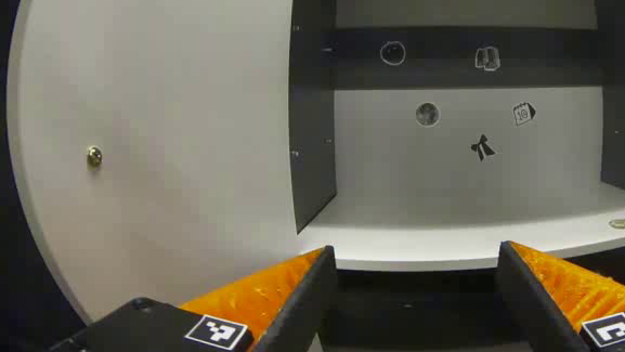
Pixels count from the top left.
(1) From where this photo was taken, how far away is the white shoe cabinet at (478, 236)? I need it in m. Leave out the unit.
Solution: 0.336
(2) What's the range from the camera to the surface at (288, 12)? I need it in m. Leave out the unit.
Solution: 0.312
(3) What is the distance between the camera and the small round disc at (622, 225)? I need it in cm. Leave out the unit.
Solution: 26.0
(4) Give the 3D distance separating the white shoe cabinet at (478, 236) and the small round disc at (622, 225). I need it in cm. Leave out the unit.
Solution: 16.4
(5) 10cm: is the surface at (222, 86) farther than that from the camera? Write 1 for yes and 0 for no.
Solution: 1
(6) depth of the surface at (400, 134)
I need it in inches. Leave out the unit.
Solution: 20.5
